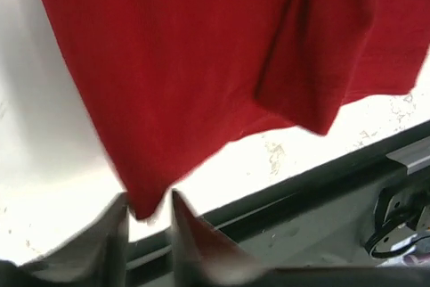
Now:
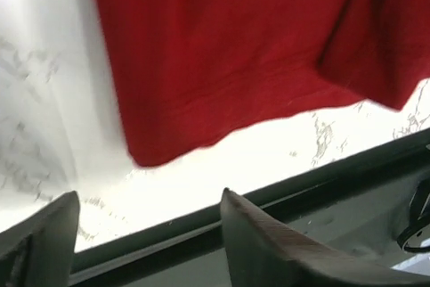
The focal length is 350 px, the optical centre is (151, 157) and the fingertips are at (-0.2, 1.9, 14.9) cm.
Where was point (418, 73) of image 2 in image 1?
[337, 101]
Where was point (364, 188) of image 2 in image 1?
[326, 199]
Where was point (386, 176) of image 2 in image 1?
[348, 187]
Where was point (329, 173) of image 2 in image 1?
[290, 187]
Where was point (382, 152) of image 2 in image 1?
[341, 164]
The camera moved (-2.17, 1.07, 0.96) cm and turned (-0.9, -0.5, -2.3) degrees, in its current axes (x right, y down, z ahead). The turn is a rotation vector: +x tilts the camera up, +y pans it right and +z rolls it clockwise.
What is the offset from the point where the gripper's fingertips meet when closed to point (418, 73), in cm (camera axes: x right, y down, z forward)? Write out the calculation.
In image 1: (337, 101)
Lens distortion: small
Without the rotation = (337, 101) rotated by (0.9, 0.5, 2.3) degrees = (344, 103)
Parallax in x = 344 - 418 = -74 px
Pixels from centre = 344 - 151 = 193 px
Depth = (focal length × move right - pixels from centre × move ahead) / parallax = (350 × (-2.17) - 193 × 0.96) / (-74) = (-759.5 - 185.28) / (-74) = -944.78 / (-74) = 12.8 cm
Right of the camera = (x - centre x) × depth / focal length = (418 - 151) × 12.8 / 350 = 9.8 cm
Down from the camera = (y - centre y) × depth / focal length = (73 - 157) × 12.8 / 350 = -3.1 cm
Offset = (right, down, depth) - fingertips = (9.8, -3.1, 12.8) - (-0.2, 1.9, 14.9) = (10.0, -5.0, -2.1) cm
Between the fingers? no
